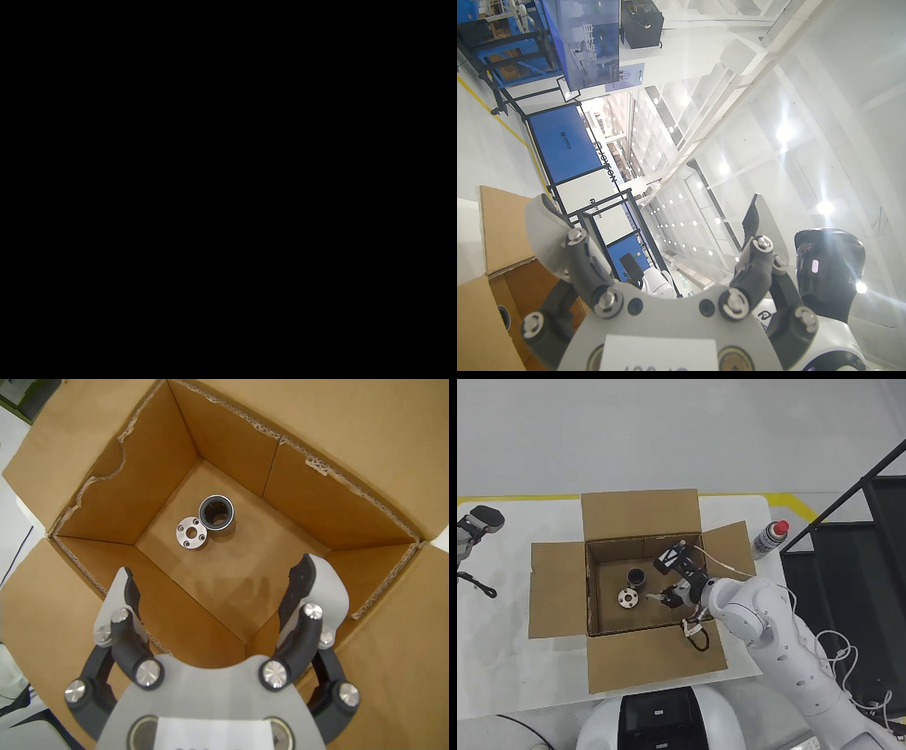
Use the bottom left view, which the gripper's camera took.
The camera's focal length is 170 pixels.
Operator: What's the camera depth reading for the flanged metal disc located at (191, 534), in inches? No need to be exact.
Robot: 12 inches
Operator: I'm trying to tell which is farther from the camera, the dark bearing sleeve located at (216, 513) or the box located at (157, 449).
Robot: the dark bearing sleeve
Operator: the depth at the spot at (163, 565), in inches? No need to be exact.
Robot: 13 inches
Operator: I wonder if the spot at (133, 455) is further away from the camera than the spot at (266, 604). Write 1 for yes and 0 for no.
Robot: 0
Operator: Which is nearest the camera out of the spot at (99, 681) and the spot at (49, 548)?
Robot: the spot at (99, 681)
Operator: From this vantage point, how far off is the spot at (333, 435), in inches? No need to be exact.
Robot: 5 inches
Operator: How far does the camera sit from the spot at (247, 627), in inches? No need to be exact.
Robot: 12 inches
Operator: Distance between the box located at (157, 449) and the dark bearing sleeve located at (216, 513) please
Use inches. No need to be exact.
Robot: 5 inches
